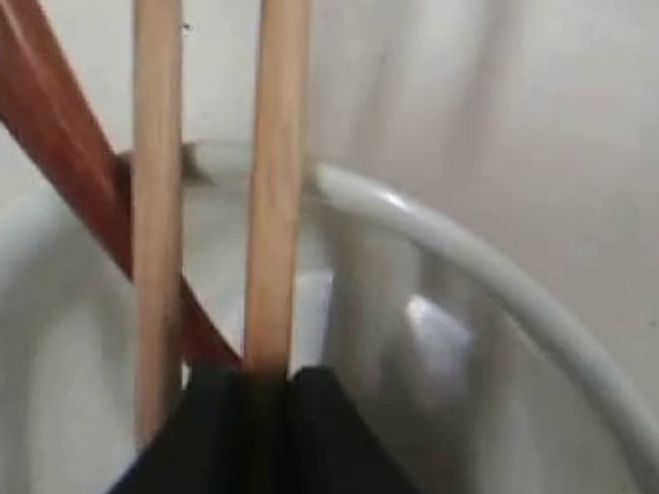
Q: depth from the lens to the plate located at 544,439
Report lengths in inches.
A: 6.7 inches
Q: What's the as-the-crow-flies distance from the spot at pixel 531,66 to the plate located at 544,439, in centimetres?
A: 6.4 centimetres
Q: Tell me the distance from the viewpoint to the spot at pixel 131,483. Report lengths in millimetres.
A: 88 millimetres
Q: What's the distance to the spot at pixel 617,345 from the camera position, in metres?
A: 0.165 metres
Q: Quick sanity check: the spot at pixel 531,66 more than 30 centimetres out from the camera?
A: no
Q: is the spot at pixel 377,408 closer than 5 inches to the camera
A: no
